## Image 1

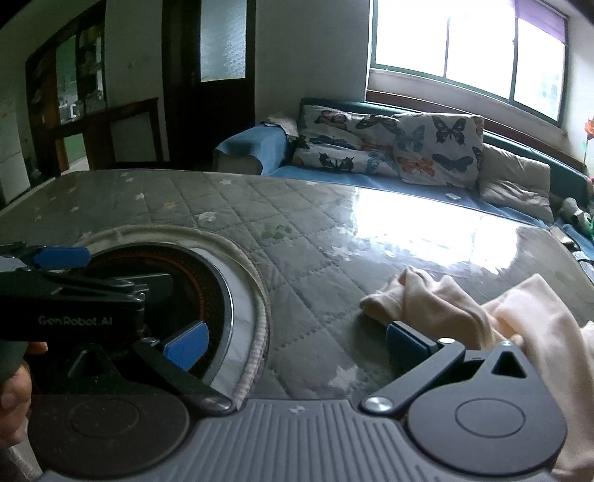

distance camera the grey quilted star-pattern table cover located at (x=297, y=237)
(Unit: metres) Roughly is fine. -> 0.30 m.
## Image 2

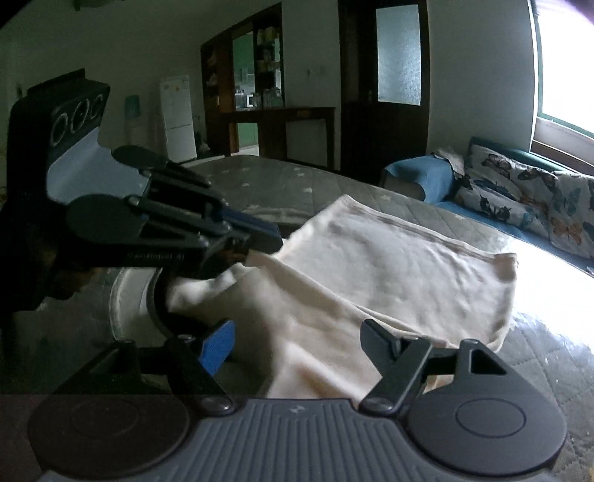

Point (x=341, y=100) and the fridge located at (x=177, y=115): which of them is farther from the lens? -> The fridge located at (x=177, y=115).
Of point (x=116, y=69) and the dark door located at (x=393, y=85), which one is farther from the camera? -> Point (x=116, y=69).
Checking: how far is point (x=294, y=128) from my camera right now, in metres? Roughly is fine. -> 2.74 m.
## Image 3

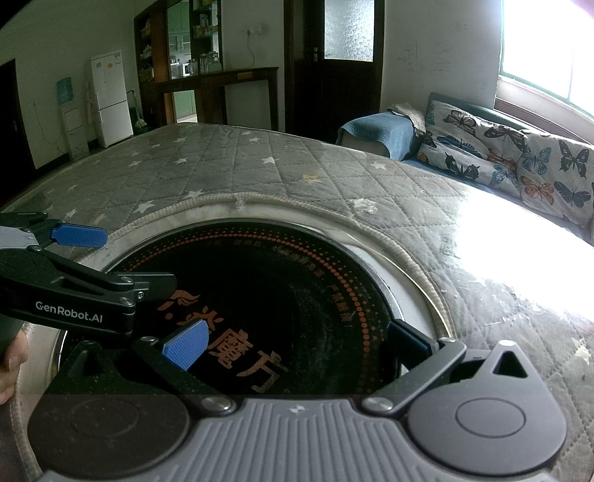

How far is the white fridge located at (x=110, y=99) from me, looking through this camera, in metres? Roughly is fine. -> 2.64 m.
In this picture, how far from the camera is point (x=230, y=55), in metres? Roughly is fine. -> 2.05 m.
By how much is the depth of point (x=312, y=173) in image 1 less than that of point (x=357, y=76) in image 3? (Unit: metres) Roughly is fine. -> 0.38 m.
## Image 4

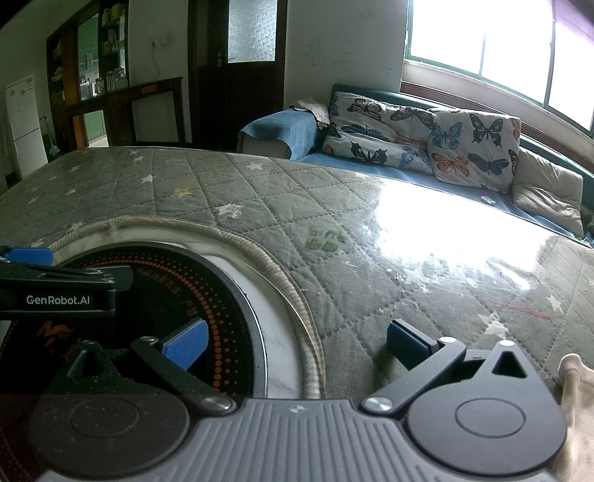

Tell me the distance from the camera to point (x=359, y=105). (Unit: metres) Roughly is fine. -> 1.31 m.
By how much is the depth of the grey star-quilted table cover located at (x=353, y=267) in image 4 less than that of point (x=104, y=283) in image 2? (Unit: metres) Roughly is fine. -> 0.09 m.
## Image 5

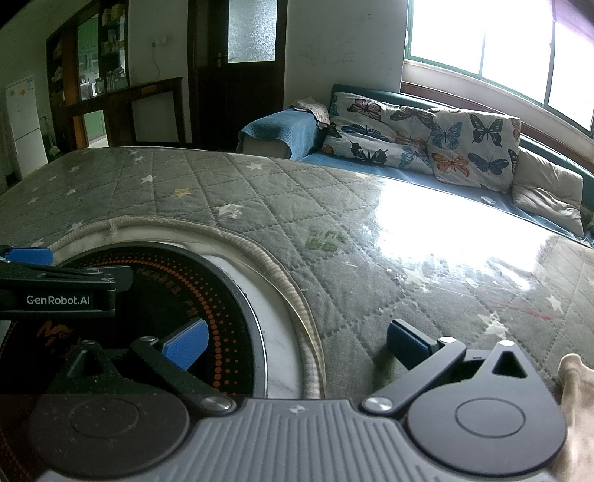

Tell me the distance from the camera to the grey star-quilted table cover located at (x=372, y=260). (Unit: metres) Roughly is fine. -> 0.20 m.
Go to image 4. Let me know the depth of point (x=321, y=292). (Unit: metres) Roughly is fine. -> 0.17 m.
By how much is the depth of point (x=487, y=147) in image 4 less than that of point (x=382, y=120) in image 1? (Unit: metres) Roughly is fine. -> 0.32 m.
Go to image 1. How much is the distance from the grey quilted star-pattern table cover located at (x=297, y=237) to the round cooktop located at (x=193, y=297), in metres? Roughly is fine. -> 0.13 m.
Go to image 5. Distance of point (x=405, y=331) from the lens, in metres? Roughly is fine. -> 0.12 m.
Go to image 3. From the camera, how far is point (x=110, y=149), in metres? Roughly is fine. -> 0.48 m.
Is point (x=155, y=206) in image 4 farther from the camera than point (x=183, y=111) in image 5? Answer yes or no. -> No.
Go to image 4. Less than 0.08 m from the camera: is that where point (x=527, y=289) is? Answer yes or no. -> No.
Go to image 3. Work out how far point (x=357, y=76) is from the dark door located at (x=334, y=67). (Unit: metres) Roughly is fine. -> 0.22 m.
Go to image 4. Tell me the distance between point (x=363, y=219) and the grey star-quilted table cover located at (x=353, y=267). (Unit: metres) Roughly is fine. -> 0.07 m.
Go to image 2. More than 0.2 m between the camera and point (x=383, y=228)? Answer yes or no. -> Yes.
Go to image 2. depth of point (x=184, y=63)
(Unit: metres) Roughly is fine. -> 3.43 m.
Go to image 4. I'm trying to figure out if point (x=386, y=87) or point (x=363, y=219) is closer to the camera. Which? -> Point (x=363, y=219).
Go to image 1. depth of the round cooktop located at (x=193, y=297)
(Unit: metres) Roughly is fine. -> 0.23 m.
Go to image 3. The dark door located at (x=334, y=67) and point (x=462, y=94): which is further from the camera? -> The dark door located at (x=334, y=67).
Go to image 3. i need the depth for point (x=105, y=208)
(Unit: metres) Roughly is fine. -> 0.27 m.
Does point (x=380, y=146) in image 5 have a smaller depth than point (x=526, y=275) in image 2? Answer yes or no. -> No.
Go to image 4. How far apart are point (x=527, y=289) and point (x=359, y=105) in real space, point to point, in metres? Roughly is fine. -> 1.43 m.
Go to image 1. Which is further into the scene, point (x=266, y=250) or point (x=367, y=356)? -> Point (x=266, y=250).
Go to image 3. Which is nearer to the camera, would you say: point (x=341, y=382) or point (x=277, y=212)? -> Point (x=341, y=382).
